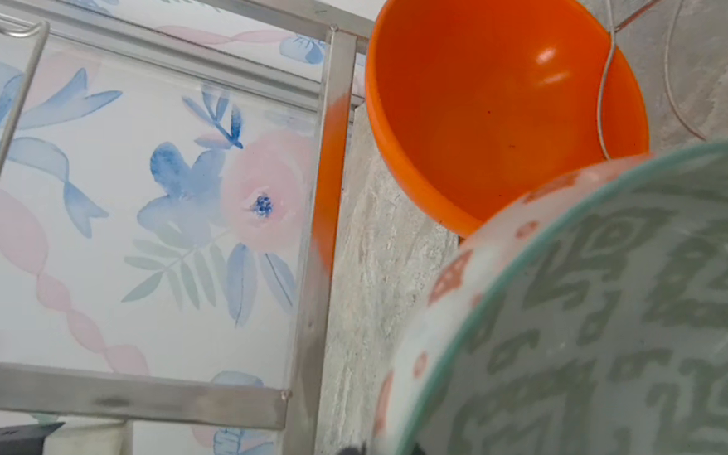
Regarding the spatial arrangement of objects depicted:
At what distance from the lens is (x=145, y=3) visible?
566mm

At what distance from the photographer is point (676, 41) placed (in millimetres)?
253

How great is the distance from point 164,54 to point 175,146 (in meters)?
0.099

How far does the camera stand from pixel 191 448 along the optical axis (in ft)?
2.099

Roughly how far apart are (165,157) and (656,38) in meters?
0.537

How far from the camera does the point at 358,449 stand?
0.314 ft

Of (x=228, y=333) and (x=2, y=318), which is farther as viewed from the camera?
(x=228, y=333)

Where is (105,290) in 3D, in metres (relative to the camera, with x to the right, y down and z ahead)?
(-0.275, 0.060, 0.615)

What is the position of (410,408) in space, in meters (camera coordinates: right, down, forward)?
(0.006, 0.023, 0.080)

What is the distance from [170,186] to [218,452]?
11.14 inches

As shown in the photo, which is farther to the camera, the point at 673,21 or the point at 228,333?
the point at 228,333

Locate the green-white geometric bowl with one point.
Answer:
[701,397]

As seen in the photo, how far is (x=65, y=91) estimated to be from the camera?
611mm

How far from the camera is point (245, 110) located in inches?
27.05

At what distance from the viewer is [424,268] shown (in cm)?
44.7

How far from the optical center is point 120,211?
626mm

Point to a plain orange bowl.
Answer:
[493, 86]

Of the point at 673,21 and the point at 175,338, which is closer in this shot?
the point at 673,21

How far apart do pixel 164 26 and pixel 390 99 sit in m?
0.516
